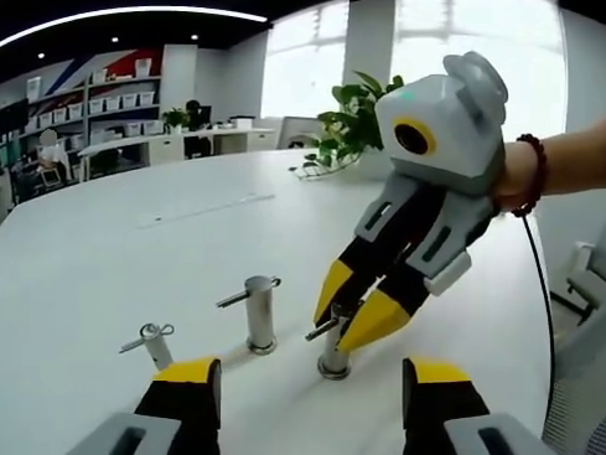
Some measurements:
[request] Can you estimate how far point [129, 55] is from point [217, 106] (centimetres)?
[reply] 235.2 centimetres.
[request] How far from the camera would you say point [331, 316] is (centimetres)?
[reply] 16.3 centimetres.
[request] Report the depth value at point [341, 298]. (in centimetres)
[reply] 17.1 centimetres.
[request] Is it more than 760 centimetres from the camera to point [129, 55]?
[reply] Nope.
